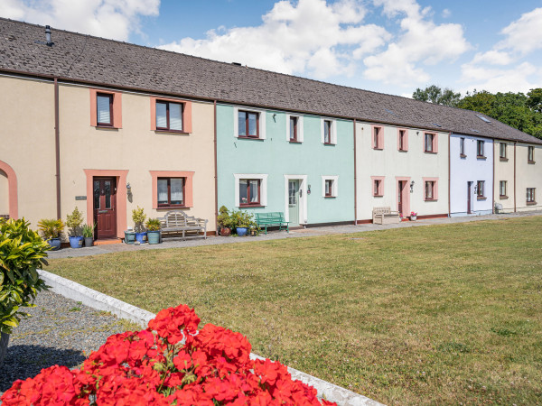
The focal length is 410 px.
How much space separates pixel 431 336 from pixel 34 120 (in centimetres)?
1497

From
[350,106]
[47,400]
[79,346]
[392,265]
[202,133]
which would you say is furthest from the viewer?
[350,106]

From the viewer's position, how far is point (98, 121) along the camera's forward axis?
1630cm

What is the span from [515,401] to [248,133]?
1792 centimetres

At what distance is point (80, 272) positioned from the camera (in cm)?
1002

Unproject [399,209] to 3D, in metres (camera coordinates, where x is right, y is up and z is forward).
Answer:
(8.70, -0.46, 27.52)

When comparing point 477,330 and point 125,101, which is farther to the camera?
point 125,101

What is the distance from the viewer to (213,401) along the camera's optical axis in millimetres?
2248

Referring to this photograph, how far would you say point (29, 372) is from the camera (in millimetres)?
4441

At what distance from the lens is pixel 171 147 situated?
17766mm

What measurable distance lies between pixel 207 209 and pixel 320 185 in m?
7.17

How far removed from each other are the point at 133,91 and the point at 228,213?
6.79m

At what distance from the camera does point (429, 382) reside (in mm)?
3994

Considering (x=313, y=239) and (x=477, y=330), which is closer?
(x=477, y=330)

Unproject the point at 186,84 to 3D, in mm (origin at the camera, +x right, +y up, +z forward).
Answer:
(-3927, 5523, 18922)

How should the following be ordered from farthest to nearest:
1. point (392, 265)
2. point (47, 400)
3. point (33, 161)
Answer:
point (33, 161)
point (392, 265)
point (47, 400)

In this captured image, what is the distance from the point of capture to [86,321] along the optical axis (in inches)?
243

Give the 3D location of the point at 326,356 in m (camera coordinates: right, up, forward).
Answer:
(0.63, -1.76, 4.64)

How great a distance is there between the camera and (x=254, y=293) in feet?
25.2

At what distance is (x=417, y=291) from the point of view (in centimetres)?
765

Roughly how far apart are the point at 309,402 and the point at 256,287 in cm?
621

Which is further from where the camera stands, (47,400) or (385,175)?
(385,175)

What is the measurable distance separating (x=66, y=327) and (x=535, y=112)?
62.9 metres
